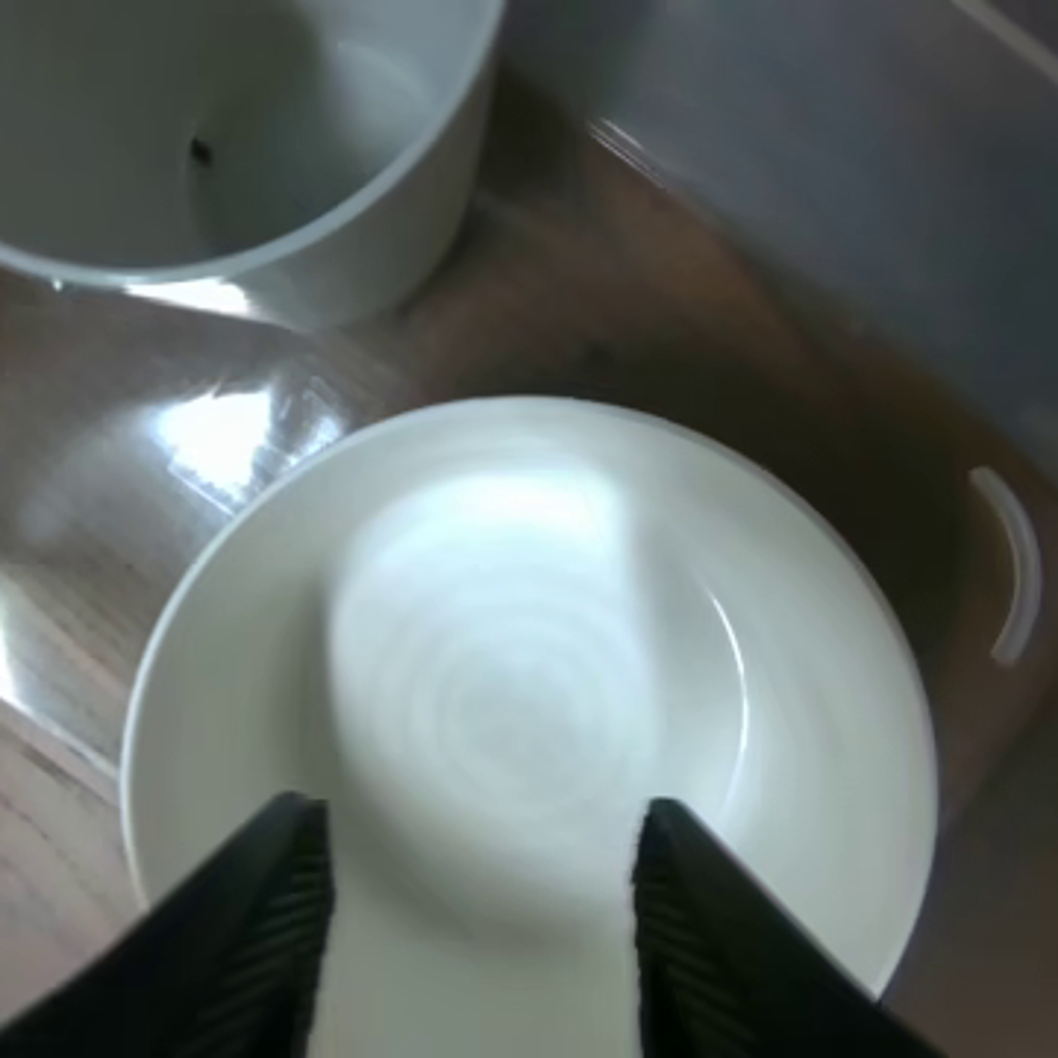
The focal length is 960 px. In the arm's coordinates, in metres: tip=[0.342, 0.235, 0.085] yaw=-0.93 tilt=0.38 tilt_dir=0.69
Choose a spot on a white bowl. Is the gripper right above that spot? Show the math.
White bowl: at (527, 627)
Where the gripper would land: (480, 678)
Offset right in the image ~ 0.009 m
Offset up in the image ~ 0.011 m
Image right, in the arm's axes = (cos(yaw), sin(yaw)) = (cos(-0.93), sin(-0.93)) = (0.598, -0.802)
Image up, in the arm's axes = (-sin(yaw), cos(yaw)) = (0.802, 0.598)
Move = offset right * image right + offset up * image up = 0.009 * (0.598, -0.802) + 0.011 * (0.802, 0.598) = (0.014, -0.001) m
New position = tip + move = (0.342, 0.235) + (0.014, -0.001) = (0.356, 0.234) m
Length of the move = sqrt(0.014**2 + (-0.001)**2) = 0.014 m
Lined up (within 0.02 m)? 0.014 < 0.02, so yes
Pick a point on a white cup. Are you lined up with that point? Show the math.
White cup: at (189, 151)
Where the gripper would land: (480, 678)
Offset right in the image ~ -0.057 m
Offset up in the image ~ 0.102 m
Image right, in the arm's axes = (cos(yaw), sin(yaw)) = (cos(-0.93), sin(-0.93)) = (0.598, -0.802)
Image up, in the arm's axes = (-sin(yaw), cos(yaw)) = (0.802, 0.598)
Move = offset right * image right + offset up * image up = -0.057 * (0.598, -0.802) + 0.102 * (0.802, 0.598) = (0.048, 0.107) m
New position = tip + move = (0.342, 0.235) + (0.048, 0.107) = (0.390, 0.342) m
Length of the move = sqrt(0.048**2 + 0.107**2) = 0.117 m
Lined up (within 0.02 m)? 0.117 >= 0.02, so no
